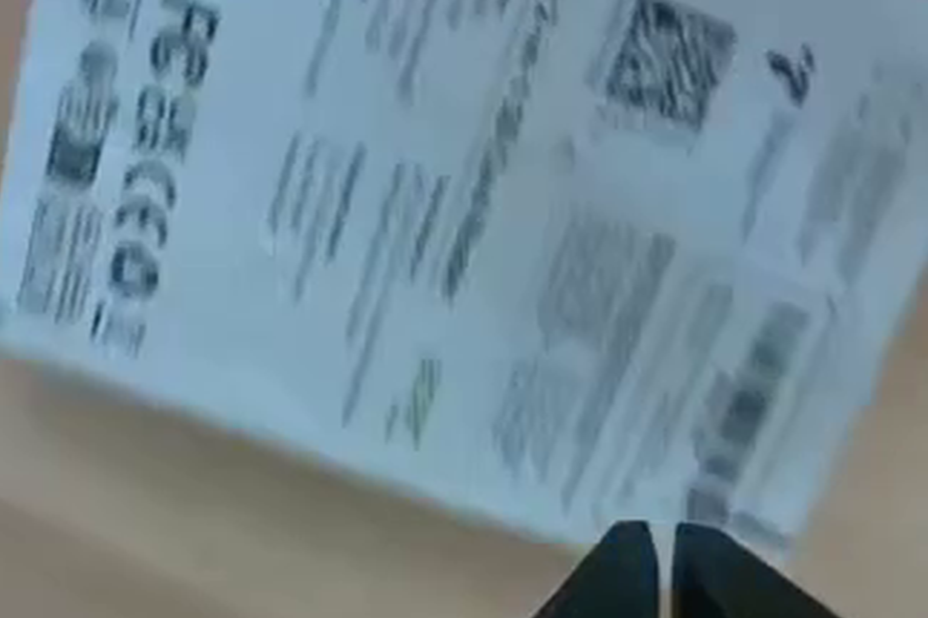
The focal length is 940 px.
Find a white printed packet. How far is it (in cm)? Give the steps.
Location: (489, 173)
Edge pixels: (33, 13), (901, 315)
Size in the image = √((901 - 33)² + (315 - 13)²) = 919 px
Actual size ≈ 12.5 cm
Distance = focal length × actual size / size in the image = 940 × 12.5 / 919 = 12.8 cm
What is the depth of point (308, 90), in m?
0.12
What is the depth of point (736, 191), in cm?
13.0
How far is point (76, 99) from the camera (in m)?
0.12
